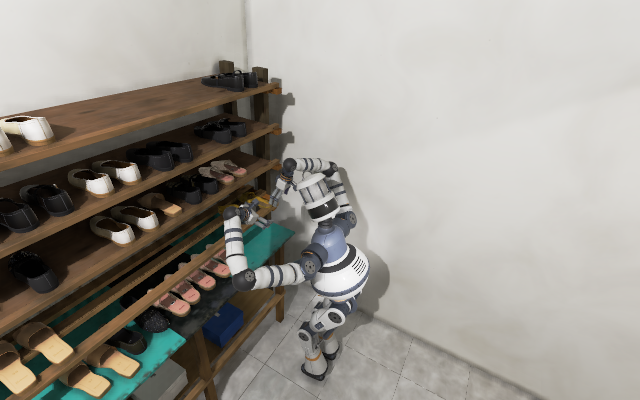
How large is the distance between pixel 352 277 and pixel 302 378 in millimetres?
980

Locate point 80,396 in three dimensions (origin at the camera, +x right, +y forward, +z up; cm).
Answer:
(-82.5, 108.0, -67.7)

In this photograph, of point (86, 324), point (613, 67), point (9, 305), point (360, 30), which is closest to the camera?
point (9, 305)

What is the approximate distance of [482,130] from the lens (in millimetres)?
1457

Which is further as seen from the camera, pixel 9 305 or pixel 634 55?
pixel 634 55

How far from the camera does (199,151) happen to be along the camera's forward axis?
138.5cm

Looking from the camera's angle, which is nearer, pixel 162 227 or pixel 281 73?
pixel 162 227

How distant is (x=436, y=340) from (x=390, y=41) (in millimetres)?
1939

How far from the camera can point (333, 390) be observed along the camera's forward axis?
1.951 meters

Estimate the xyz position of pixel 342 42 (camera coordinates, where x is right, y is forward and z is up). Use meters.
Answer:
(0.114, 1.589, 0.799)

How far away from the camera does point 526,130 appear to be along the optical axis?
1.371 metres

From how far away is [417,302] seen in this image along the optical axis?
6.978 ft

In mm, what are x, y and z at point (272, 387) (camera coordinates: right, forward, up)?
(-294, 1942, -1162)

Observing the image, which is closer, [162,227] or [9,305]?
[9,305]

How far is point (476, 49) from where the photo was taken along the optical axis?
1.328 meters

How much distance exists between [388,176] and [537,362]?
4.705ft

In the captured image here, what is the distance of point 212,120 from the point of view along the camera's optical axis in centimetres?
172.1

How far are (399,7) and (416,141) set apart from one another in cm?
61.9

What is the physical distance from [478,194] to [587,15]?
31.73 inches

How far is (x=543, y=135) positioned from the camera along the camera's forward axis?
53.11 inches

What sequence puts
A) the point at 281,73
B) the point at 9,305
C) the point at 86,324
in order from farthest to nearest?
the point at 281,73
the point at 86,324
the point at 9,305

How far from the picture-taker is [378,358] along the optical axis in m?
2.145

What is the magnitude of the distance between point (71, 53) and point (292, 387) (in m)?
2.019
